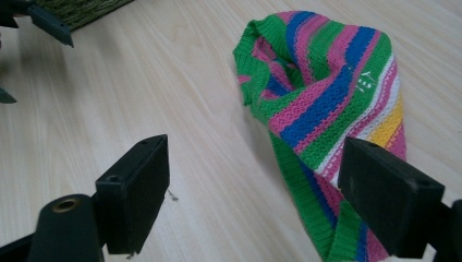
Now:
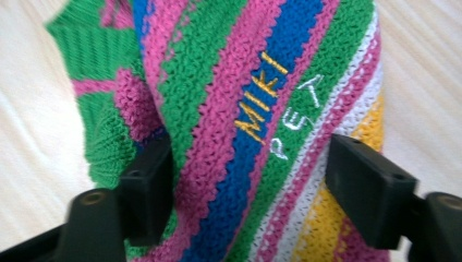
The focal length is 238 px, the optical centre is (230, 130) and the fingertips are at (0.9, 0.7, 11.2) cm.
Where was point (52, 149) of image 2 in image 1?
[217, 110]
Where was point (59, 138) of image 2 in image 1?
[221, 106]
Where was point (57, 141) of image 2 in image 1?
[220, 107]
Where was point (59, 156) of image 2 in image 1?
[220, 114]
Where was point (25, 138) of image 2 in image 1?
[204, 105]
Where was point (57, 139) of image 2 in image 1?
[220, 106]
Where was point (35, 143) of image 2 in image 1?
[208, 108]
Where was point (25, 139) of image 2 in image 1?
[204, 105]
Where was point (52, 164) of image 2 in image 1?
[216, 118]
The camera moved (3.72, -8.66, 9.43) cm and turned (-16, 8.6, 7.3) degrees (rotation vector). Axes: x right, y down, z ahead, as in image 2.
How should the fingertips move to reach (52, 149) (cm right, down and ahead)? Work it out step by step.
Same point in image 1: (217, 110)
Lens distortion: small
With the camera's turn undone = (217, 110) rotated by (16, -8.6, -7.3) degrees = (171, 43)
Parallax in x = 171 − 52 = 119 px
Pixels from centre = 171 − 230 = -59 px
Depth = (focal length × move right − pixels from centre × move ahead) ÷ parallax = (238 × 3.72 − (-59) × 9.43) ÷ 119 = (885.36 − (-556.37)) ÷ 119 = 1441.73 ÷ 119 = 12.1 cm
Right of the camera ≈ -9.2 cm
Down from the camera ≈ 0.9 cm
From the fingertips = (right, down, depth) − fingertips = (-9.2, 0.9, 12.1) − (0.9, 0.7, 11.2) = (-10.1, 0.2, 0.9) cm
Would closing now pinch that exact spot? no
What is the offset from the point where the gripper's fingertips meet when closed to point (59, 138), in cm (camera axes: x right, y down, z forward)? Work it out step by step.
Same point in image 1: (221, 106)
Lens distortion: small
With the camera's turn undone = (221, 106) rotated by (16, -8.6, -7.3) degrees = (175, 38)
Parallax in x = 175 − 59 = 116 px
Pixels from centre = 175 − 230 = -55 px
Depth = (focal length × move right − pixels from centre × move ahead) ÷ parallax = (238 × 3.72 − (-55) × 9.43) ÷ 116 = (885.36 − (-518.65)) ÷ 116 = 1404.01 ÷ 116 = 12.1 cm
Right of the camera = (x − centre x) × depth ÷ focal length = (59 − 230) × 12.1 ÷ 238 = -8.7 cm
Down from the camera = (y − centre y) × depth ÷ focal length = (138 − 130) × 12.1 ÷ 238 = 0.4 cm
From the fingertips = (right, down, depth) − fingertips = (-8.7, 0.4, 12.1) − (0.9, 0.7, 11.2) = (-9.6, -0.3, 0.9) cm
Would closing now pinch that exact spot? no
